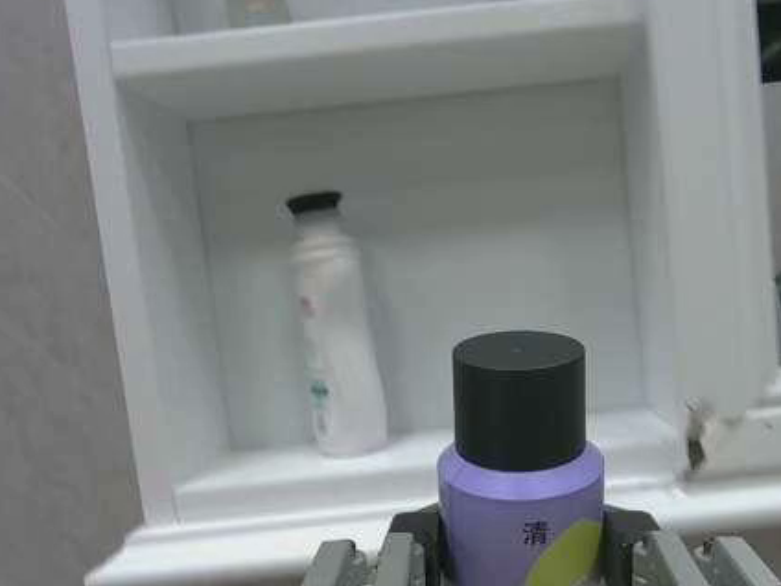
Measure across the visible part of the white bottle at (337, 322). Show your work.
Real size ~ 3.6 cm
Edge pixels: (303, 327), (367, 319)
Apparent size = sqrt((367 - 303)**2 + (327 - 319)**2) = 64 px
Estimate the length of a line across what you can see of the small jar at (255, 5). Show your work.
Real size ~ 3.2 cm
Edge pixels: (227, 5), (286, 5)
Apparent size = 286 - 227 = 59 px
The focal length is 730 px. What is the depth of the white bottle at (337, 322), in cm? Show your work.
Depth = focal length * real size / apparent size = 730 * 3.6 / 64 = 41.1 cm
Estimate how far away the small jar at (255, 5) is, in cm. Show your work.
Depth = focal length * real size / apparent size = 730 * 3.2 / 59 = 39.6 cm
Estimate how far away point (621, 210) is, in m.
0.45
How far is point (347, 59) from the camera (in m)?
0.36
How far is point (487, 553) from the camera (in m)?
0.18
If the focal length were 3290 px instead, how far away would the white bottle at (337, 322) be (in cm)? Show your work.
Depth = focal length * real size / apparent size = 3290 * 3.6 / 64 = 185.1 cm
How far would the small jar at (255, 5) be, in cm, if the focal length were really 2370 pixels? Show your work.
Depth = focal length * real size / apparent size = 2370 * 3.2 / 59 = 128.5 cm
